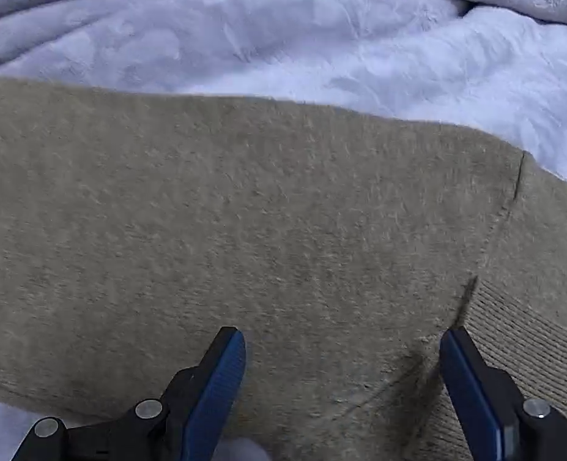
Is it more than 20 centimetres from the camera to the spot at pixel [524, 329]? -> nope
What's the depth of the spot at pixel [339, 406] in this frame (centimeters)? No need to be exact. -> 11 centimetres
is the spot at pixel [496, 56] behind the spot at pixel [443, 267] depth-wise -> yep
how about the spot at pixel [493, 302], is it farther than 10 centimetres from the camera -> yep
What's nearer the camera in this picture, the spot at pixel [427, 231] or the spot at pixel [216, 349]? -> the spot at pixel [216, 349]
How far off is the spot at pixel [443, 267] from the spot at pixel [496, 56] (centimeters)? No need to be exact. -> 19 centimetres
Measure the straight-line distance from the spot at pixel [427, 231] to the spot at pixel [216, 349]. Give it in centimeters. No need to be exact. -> 10 centimetres
